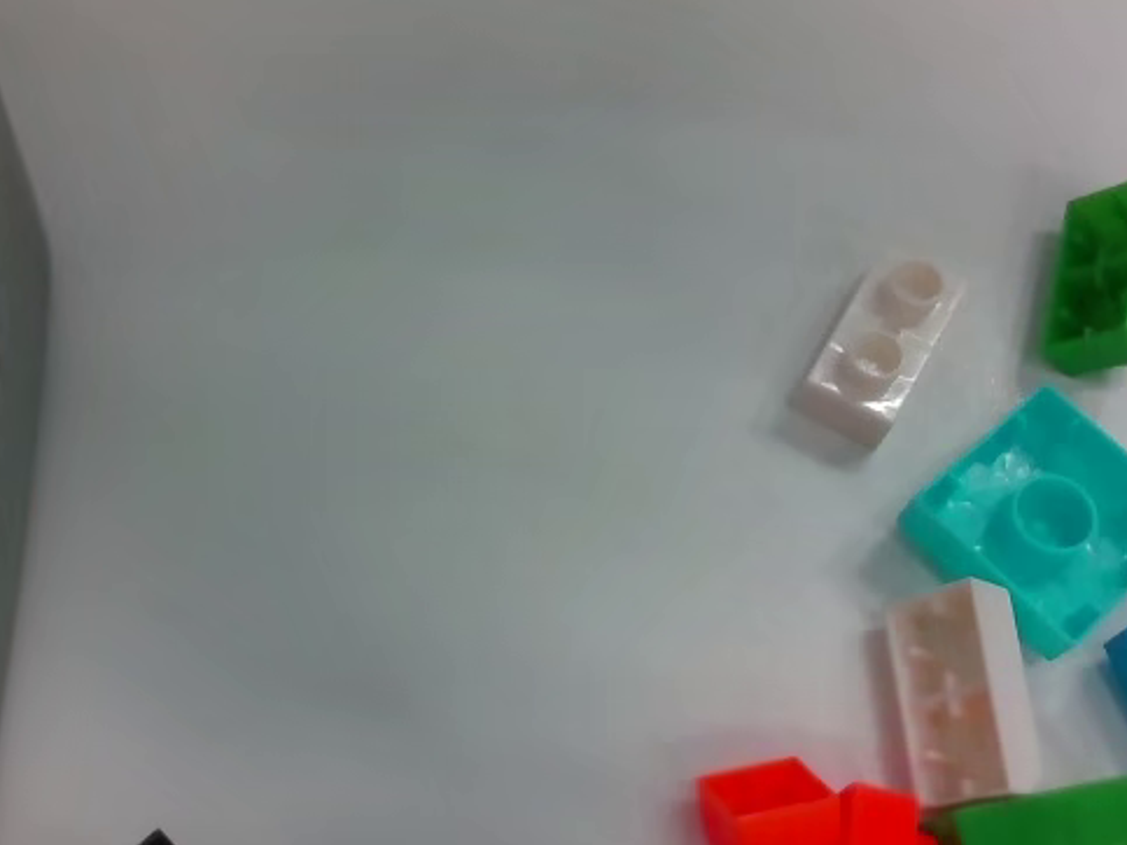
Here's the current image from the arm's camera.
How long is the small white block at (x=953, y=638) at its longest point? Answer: 1.2 in end to end.
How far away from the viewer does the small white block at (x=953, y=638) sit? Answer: 8.3 in, roughly.
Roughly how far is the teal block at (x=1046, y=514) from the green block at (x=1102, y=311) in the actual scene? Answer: 1.5 in
